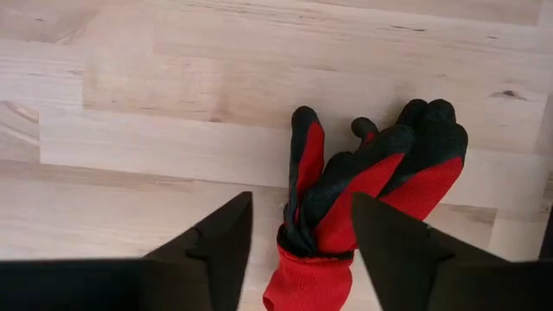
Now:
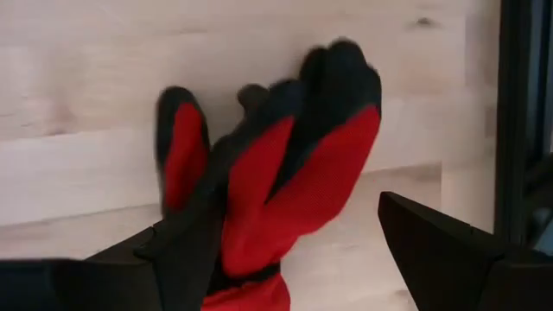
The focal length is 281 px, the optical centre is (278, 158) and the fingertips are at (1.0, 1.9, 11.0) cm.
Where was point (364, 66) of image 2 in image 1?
[455, 124]
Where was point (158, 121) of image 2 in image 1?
[292, 130]
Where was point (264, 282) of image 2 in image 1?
[341, 261]
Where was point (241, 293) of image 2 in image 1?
[328, 263]
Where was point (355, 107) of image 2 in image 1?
[448, 156]
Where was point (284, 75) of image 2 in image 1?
[386, 114]
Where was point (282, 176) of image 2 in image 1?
[382, 193]
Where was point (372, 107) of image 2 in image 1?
[461, 158]
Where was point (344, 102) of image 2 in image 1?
[440, 150]
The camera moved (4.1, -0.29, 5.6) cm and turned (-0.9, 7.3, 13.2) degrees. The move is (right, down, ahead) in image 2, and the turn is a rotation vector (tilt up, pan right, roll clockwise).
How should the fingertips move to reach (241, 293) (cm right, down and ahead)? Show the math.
Same point in image 1: (328, 263)
Lens distortion: small
Corrected for the turn = (328, 263) rotated by (0.9, -7.3, -13.2) degrees = (313, 246)
Disparity in x = 313 - 241 = 72 px
Pixels from centre = 313 - 278 = 35 px
Depth = (focal length * move right - pixels from centre * move ahead) / disparity = (281 * 4.1 - 35 * 5.6) / 72 = (1152.1 - 196) / 72 = 956.1 / 72 = 13.3 cm
Right of the camera = (x - centre x) * depth / focal length = (241 - 278) * 13.3 / 281 = -1.8 cm
Down from the camera = (y - centre y) * depth / focal length = (293 - 158) * 13.3 / 281 = 6.4 cm
Offset = (right, down, depth) - fingertips = (-1.8, 6.4, 13.3) - (1.0, 1.9, 11.0) = (-2.8, 4.5, 2.3) cm
If I closed now, would that point be between the fingertips? no
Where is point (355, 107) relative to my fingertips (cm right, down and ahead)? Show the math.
Same point in image 1: (448, 156)
Lens distortion: small
Corrected for the turn = (448, 156) rotated by (0.9, -7.3, -13.2) degrees = (398, 119)
Disparity in x = 398 - 355 = 43 px
Pixels from centre = 398 - 278 = 120 px
Depth = (focal length * move right - pixels from centre * move ahead) / disparity = (281 * 4.1 - 120 * 5.6) / 43 = (1152.1 - 672) / 43 = 480.1 / 43 = 11.2 cm
Right of the camera = (x - centre x) * depth / focal length = (355 - 278) * 11.2 / 281 = 3.1 cm
Down from the camera = (y - centre y) * depth / focal length = (107 - 158) * 11.2 / 281 = -2.0 cm
Offset = (right, down, depth) - fingertips = (3.1, -2.0, 11.2) - (1.0, 1.9, 11.0) = (2.1, -3.9, 0.2) cm
If I closed now, would that point be between the fingertips? no
